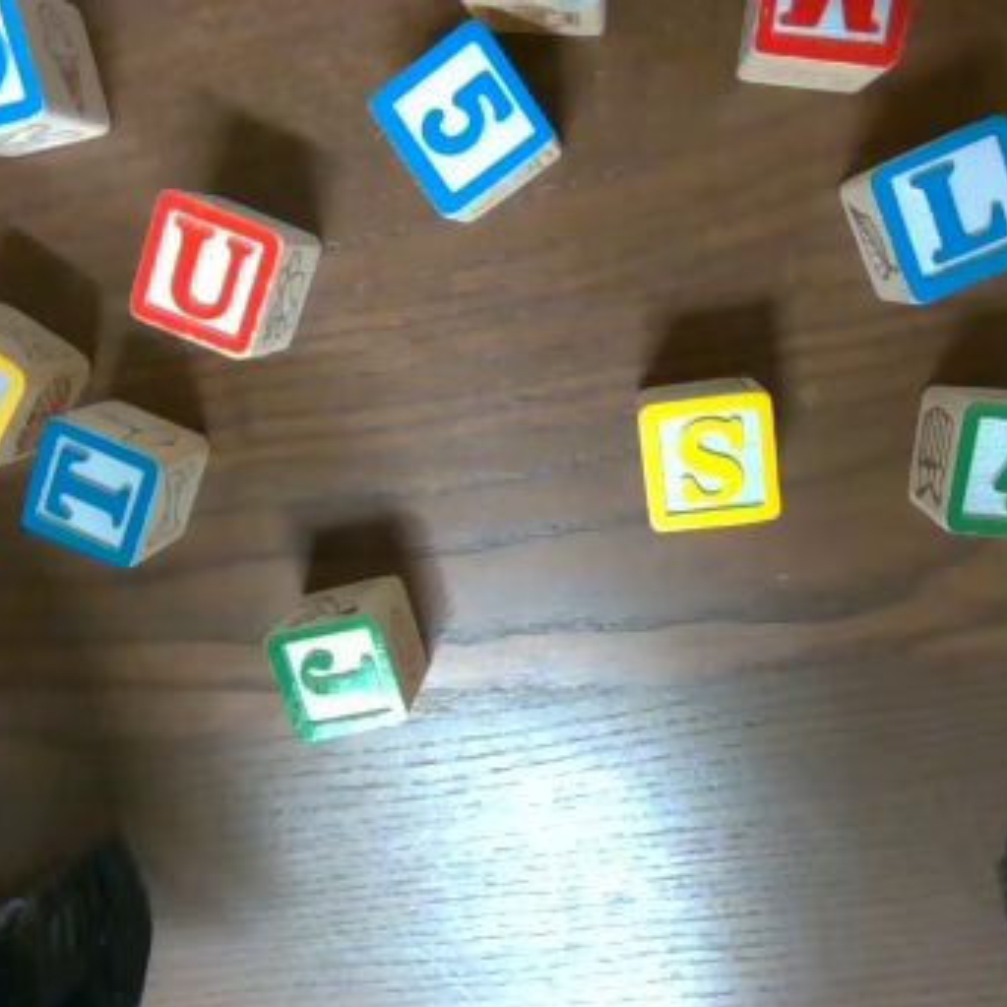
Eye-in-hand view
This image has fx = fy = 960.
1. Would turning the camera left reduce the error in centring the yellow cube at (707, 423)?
No.
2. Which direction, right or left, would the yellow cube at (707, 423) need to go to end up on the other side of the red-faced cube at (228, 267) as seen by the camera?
Left.
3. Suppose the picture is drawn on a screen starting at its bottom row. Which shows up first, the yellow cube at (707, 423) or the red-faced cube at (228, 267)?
The yellow cube.
